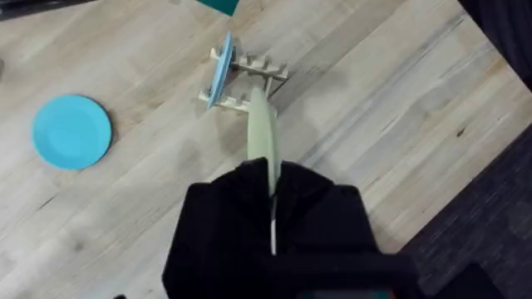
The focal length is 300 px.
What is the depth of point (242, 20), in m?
0.50
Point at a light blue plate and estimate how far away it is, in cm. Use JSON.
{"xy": [71, 132], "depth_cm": 46.8}
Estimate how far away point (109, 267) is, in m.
0.48
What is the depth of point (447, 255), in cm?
144.9
